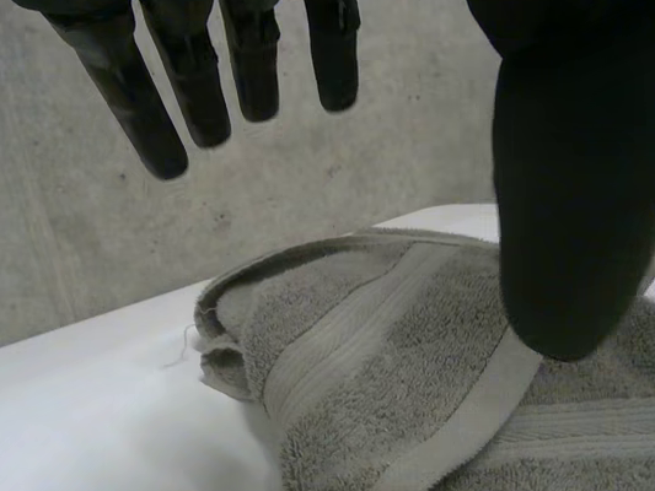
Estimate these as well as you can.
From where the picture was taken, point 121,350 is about 0.418 metres away.
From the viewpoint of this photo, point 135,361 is 0.380 metres away.
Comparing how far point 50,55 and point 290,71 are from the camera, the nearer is point 50,55.
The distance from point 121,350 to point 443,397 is 0.316 metres.
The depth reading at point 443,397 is 0.200 metres.
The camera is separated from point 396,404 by 0.198 metres.
